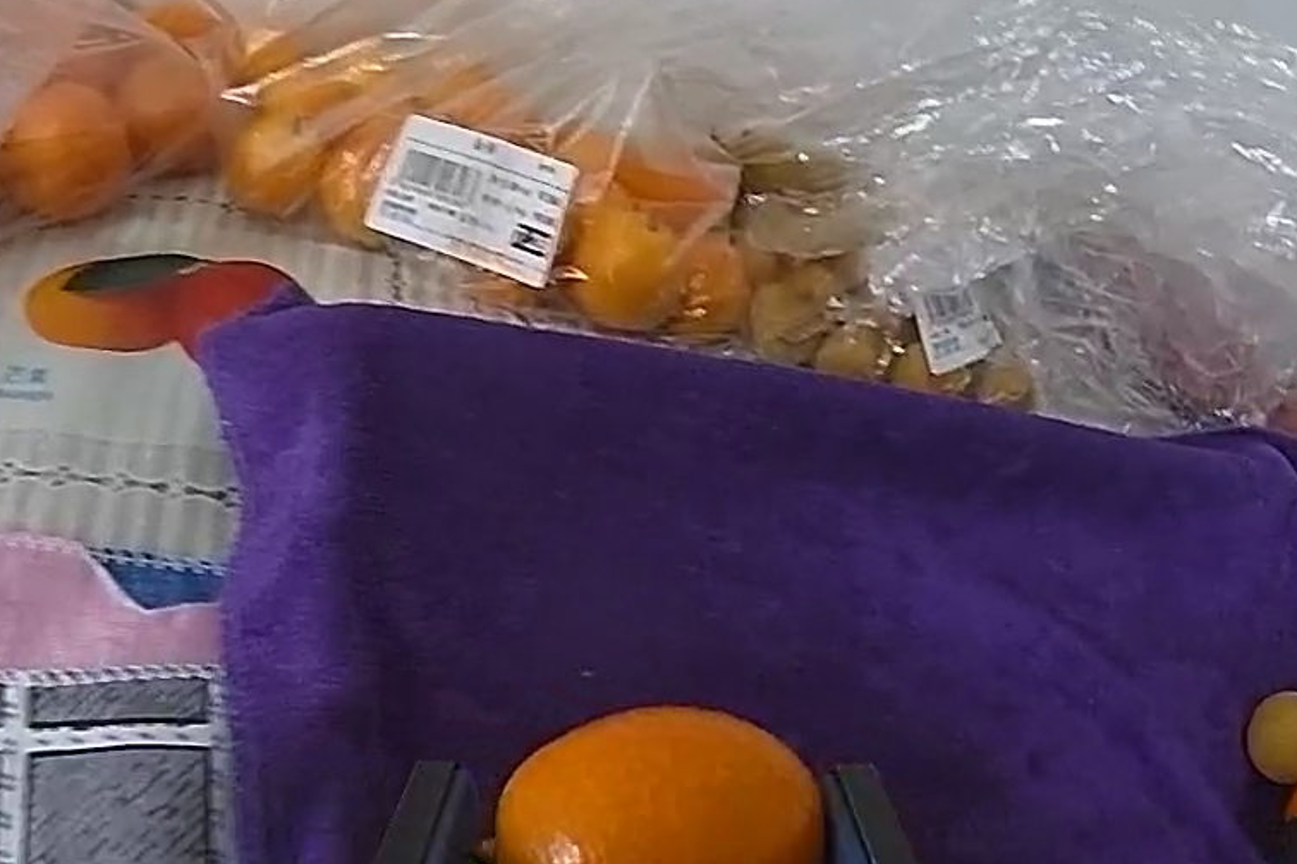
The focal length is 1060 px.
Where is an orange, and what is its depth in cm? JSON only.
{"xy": [657, 837], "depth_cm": 10.0}
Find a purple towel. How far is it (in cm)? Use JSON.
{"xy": [493, 535], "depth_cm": 23.1}
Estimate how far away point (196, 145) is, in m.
0.29
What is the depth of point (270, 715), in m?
0.16
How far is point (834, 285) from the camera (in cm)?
31.0
